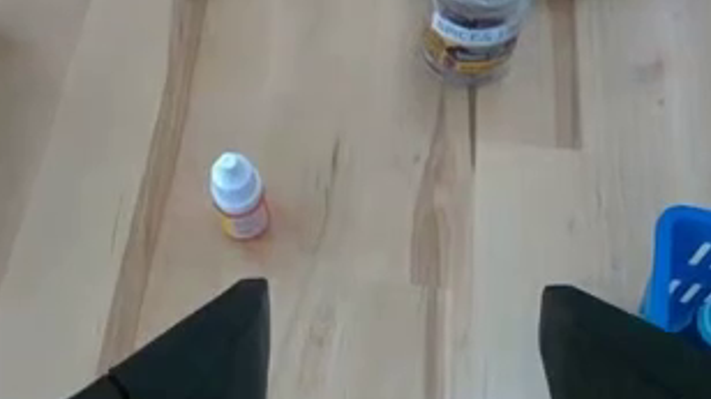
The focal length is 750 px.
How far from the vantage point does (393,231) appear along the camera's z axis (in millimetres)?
289

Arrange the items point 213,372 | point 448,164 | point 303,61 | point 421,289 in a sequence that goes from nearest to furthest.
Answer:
point 213,372
point 421,289
point 448,164
point 303,61

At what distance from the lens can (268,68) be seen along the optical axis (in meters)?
0.32

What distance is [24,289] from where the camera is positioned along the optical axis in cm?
27.7

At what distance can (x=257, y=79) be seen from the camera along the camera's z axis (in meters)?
0.32

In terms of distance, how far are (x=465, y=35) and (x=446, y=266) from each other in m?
0.09

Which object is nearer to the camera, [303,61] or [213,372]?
[213,372]

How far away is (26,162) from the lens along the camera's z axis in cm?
30.0

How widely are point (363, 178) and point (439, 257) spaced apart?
4.4cm

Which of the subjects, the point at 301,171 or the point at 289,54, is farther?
the point at 289,54

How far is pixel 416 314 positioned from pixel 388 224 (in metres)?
0.04

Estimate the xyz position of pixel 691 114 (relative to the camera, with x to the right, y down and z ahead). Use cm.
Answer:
(14.0, -3.6, 31.4)

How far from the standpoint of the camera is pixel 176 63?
1.054 ft

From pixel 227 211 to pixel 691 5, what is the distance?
9.07 inches

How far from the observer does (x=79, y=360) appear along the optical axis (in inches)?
10.48

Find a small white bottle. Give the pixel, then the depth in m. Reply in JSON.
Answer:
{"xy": [236, 194], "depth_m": 0.255}

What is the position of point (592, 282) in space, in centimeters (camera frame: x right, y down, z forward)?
(8.8, 3.1, 28.2)

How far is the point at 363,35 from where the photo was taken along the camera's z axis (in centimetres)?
32.9
